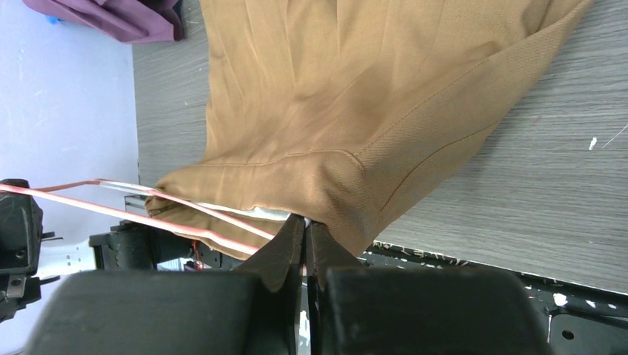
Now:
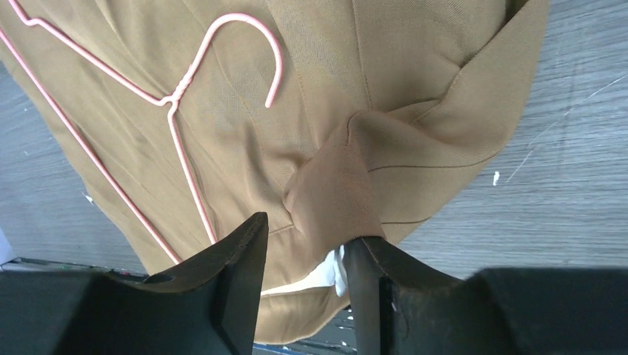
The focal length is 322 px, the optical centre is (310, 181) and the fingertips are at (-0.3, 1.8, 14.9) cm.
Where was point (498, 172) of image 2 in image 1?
[595, 138]
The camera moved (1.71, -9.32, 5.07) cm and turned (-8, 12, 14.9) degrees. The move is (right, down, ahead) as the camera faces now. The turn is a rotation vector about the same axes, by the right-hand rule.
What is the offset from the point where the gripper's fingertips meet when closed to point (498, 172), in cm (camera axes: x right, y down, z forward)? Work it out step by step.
In image 1: (595, 138)
Lens distortion: small
Corrected for the turn = (595, 138) rotated by (8, -12, -14.9) degrees = (478, 43)
Parallax in y = 43 - 172 = -129 px
Pixels from centre = 43 - 181 = -138 px
Depth = (focal length · move down - pixels from centre · move ahead) / parallax = (322 · (-9.32) - (-138) · 5.07) / (-129) = (-3001.04 - (-699.66)) / (-129) = -2301.38 / (-129) = 17.8 cm
Right of the camera = (x - centre x) · depth / focal length = (498 - 310) · 17.8 / 322 = 10.4 cm
Down from the camera = (y - centre y) · depth / focal length = (172 - 181) · 17.8 / 322 = -0.5 cm
Offset = (right, down, depth) - fingertips = (10.4, -0.5, 17.8) - (-0.3, 1.8, 14.9) = (10.7, -2.3, 2.9) cm
Between the fingers? no
